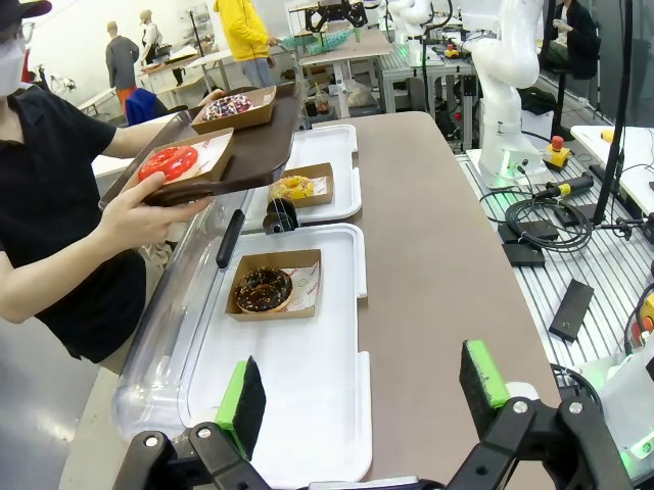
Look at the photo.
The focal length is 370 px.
Point (221,470) or point (366,52), which one's closer?
A. point (221,470) B. point (366,52)
-> A. point (221,470)
Estimate the distance that separates point (594,113) and point (32,273).
A. 33.1 in B. 161.4 in C. 95.2 in D. 56.2 in
-> B. 161.4 in
Need depth of point (102,15) from the camera.
A. 126.3 in B. 268.7 in
-> A. 126.3 in
How far is point (594,113) beyond point (32,273) as seen from the camera?
A. 93.9 in B. 25.4 in C. 48.9 in D. 13.2 in
-> A. 93.9 in
what depth is point (627,92) at
A. 18.9 in B. 67.2 in C. 35.6 in
-> A. 18.9 in
How far is point (102,15) to point (221,470)?
A. 880.6 in B. 196.9 in C. 416.4 in
-> B. 196.9 in
distance camera point (298,366)
A. 12.8 in B. 28.3 in C. 19.0 in
-> C. 19.0 in
